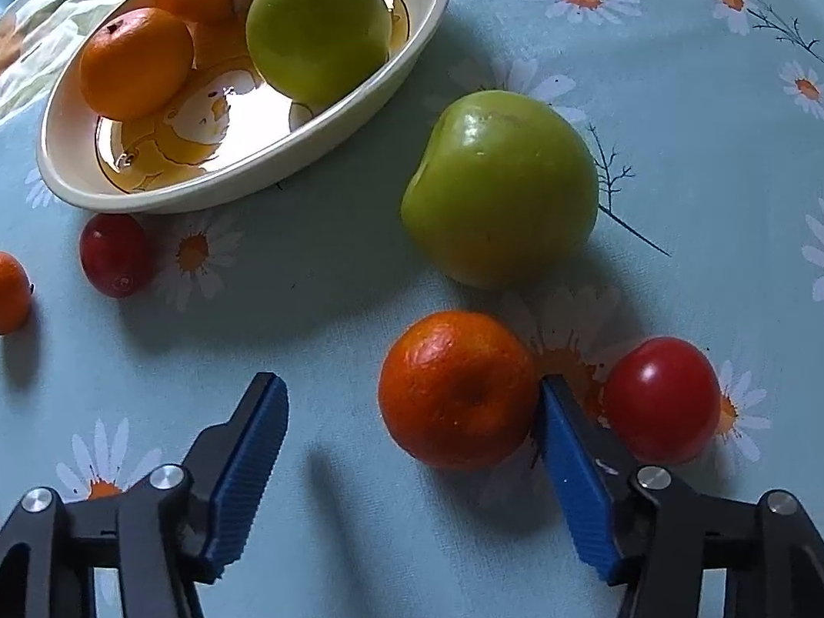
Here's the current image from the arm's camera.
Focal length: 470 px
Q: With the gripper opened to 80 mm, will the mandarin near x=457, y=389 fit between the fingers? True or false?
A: true
